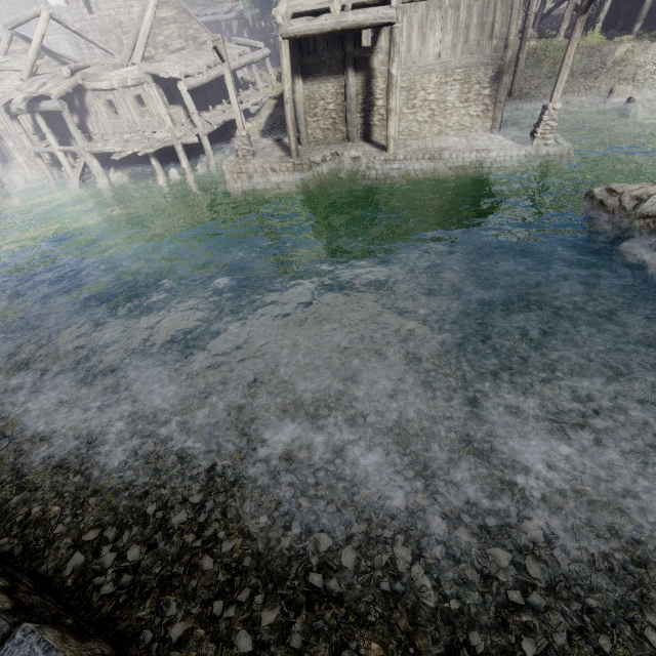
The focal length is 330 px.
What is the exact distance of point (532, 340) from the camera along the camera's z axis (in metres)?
7.88

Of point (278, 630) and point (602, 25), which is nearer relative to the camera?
point (278, 630)

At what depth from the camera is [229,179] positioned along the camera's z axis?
1700 cm

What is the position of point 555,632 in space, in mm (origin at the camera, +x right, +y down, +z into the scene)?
(2598, 3490, 3754)

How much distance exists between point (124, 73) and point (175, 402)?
2072 cm

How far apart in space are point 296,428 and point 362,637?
3312 mm

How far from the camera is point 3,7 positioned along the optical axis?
162 ft

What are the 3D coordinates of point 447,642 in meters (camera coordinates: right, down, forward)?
(1.38, 3.63, 3.79)

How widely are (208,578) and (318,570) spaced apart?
153 cm

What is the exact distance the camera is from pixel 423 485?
523cm

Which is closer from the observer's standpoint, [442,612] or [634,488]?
[442,612]

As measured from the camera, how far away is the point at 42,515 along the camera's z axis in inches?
219

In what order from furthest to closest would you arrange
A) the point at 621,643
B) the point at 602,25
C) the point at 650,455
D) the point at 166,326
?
the point at 602,25 → the point at 166,326 → the point at 650,455 → the point at 621,643

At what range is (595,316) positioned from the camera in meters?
8.26

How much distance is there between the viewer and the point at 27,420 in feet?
24.8

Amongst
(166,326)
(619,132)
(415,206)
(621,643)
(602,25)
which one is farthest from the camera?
(602,25)

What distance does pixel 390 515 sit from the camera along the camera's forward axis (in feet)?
16.5

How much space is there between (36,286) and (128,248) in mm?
3743

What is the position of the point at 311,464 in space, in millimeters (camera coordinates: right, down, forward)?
(-302, 2446, 5863)

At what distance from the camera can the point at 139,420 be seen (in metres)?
7.16

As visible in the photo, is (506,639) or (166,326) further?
(166,326)

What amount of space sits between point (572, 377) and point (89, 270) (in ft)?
56.2

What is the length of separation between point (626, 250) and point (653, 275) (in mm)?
923
